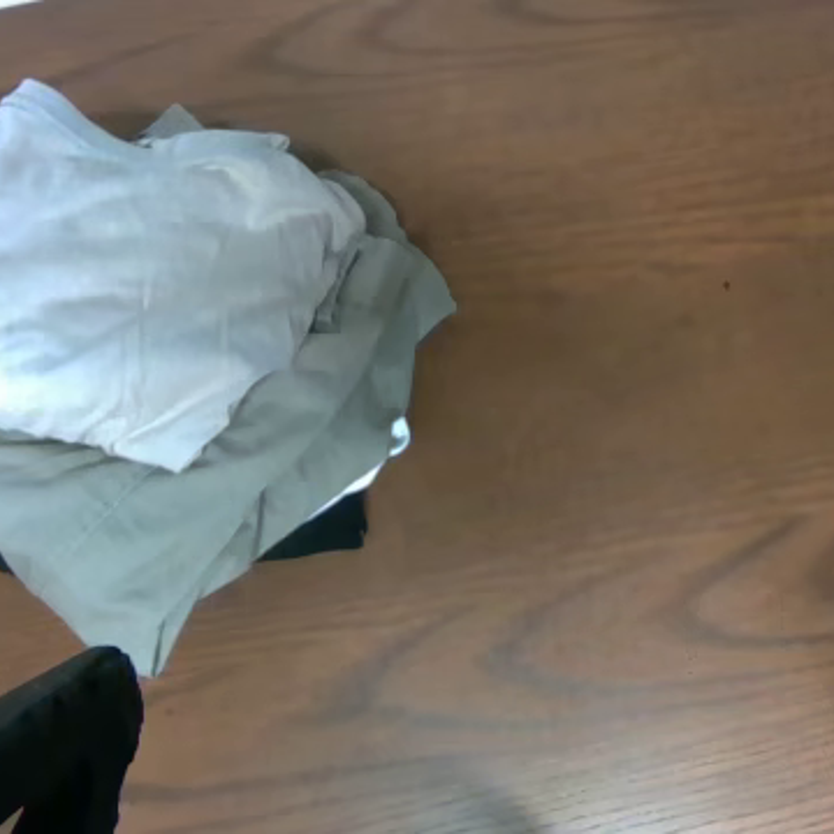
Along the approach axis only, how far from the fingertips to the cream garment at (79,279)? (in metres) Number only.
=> 0.258
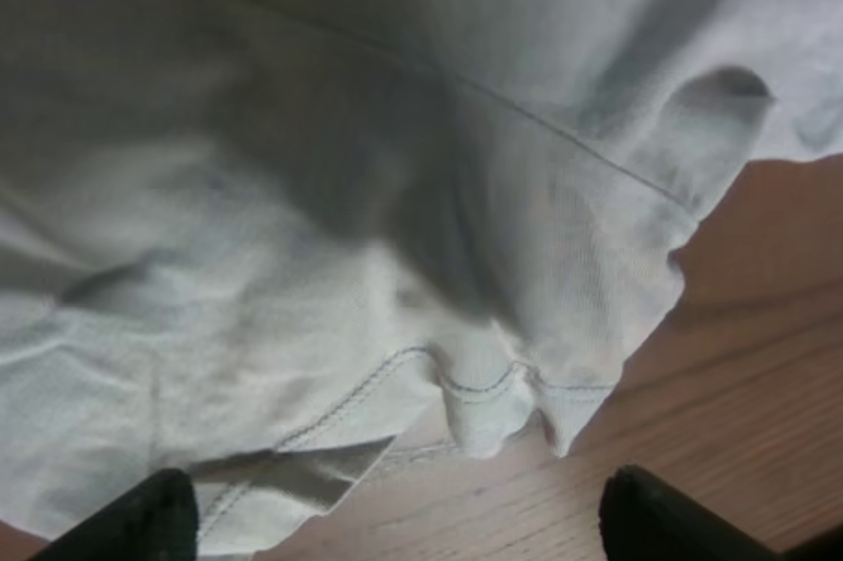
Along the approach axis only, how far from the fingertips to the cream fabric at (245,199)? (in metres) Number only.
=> 0.041
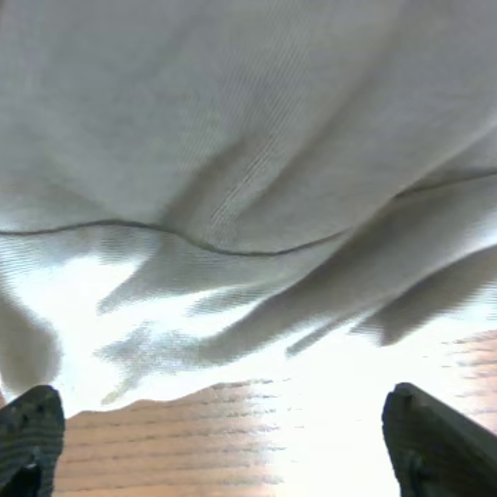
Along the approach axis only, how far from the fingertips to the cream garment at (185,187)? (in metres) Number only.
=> 0.016
